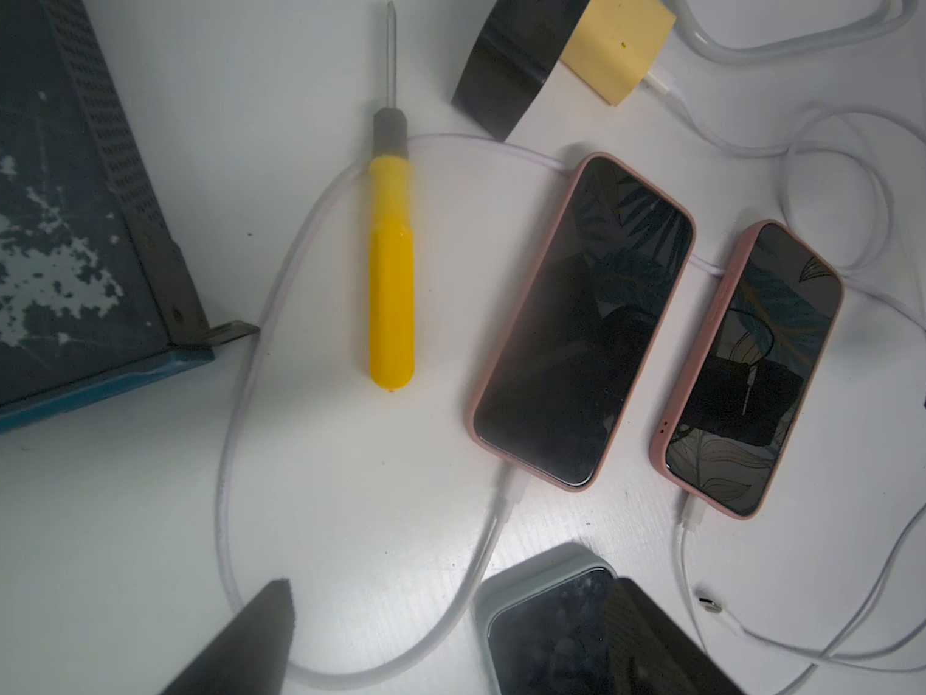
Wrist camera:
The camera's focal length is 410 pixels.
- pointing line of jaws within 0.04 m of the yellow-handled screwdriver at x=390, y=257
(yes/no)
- no
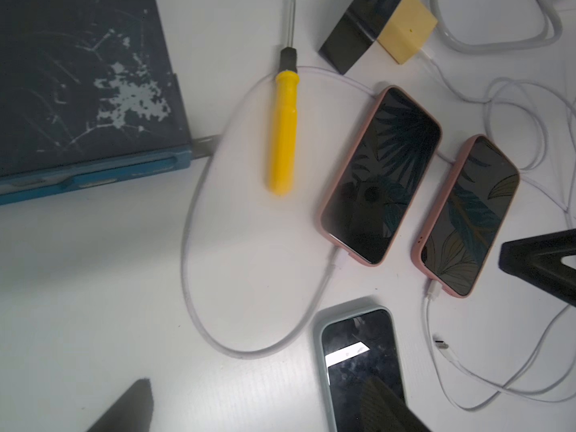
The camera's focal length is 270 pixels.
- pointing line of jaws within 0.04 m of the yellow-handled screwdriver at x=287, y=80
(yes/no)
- no
